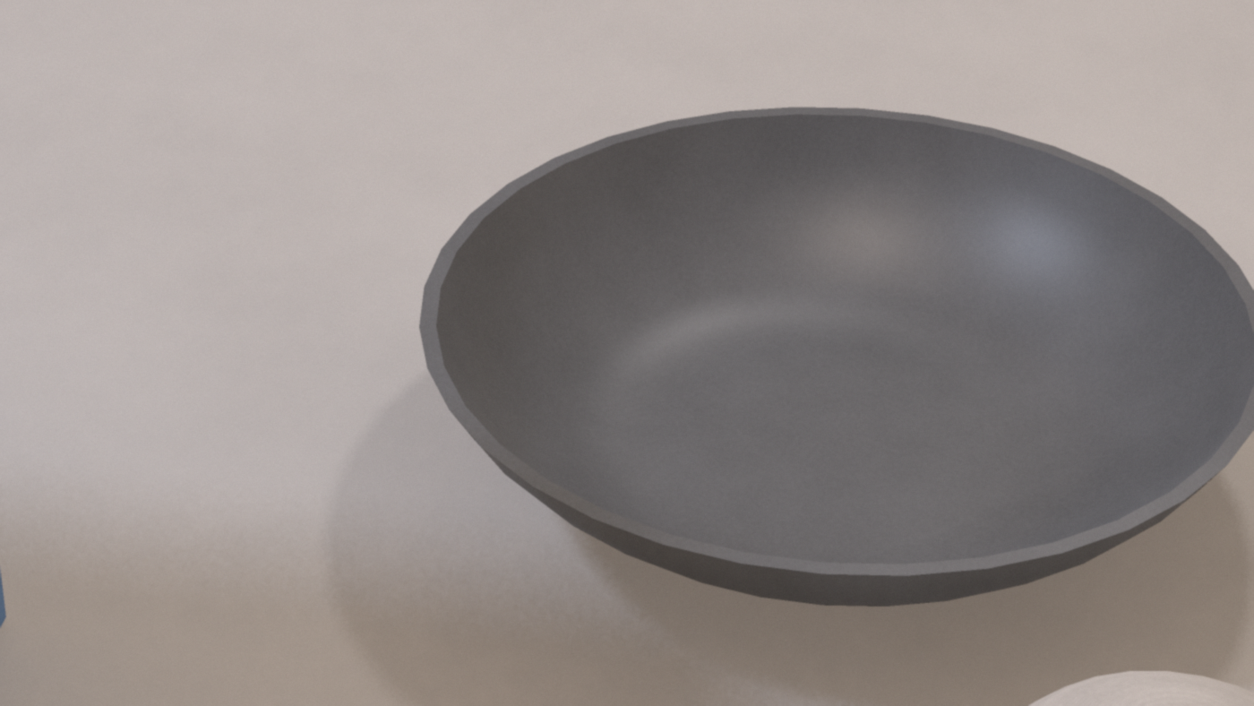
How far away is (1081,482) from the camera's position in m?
0.571

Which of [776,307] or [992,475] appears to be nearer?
[992,475]

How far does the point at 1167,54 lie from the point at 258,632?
0.280 m

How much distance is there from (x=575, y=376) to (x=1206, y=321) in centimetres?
11.6

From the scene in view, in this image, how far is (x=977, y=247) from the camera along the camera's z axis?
620mm

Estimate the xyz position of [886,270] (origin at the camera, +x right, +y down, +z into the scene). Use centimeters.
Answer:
(5.1, -1.6, 62.2)

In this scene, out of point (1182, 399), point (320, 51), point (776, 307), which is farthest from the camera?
point (320, 51)

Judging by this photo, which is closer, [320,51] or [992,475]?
[992,475]

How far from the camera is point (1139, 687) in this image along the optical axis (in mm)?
432

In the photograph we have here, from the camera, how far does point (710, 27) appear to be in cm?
72.6

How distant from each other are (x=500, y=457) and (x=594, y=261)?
0.088m

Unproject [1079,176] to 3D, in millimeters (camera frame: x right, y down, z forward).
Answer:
(87, -34, 613)

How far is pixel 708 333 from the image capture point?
612 millimetres

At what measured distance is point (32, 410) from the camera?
595mm

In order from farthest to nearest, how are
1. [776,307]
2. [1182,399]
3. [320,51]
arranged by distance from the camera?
[320,51]
[776,307]
[1182,399]

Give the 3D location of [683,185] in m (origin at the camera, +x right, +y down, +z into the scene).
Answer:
(0.011, -0.033, 0.623)

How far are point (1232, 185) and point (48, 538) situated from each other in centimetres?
26.2

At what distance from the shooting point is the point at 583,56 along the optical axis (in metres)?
0.713

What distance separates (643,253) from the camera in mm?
616

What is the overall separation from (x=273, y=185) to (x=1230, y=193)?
0.200m

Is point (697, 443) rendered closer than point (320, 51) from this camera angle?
Yes

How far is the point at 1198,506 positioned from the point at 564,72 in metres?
0.198

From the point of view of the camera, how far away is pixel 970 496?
57.0cm
